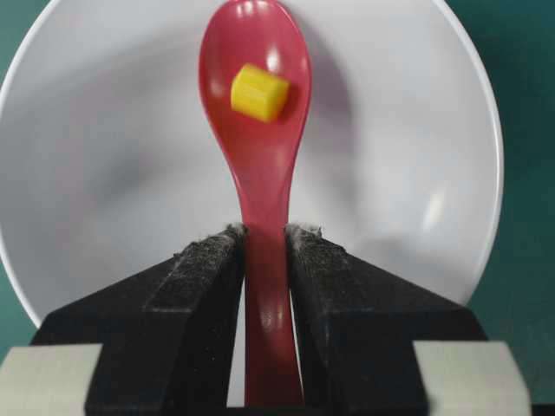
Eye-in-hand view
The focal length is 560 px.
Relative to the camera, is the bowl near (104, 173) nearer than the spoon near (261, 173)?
No.
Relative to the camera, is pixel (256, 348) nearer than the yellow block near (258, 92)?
Yes.
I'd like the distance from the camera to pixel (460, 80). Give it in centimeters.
Approximately 16.8 cm.
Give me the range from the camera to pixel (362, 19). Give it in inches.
Approximately 7.4 in.
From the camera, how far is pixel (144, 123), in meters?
Approximately 0.216 m.
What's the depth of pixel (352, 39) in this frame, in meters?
Approximately 0.195 m.
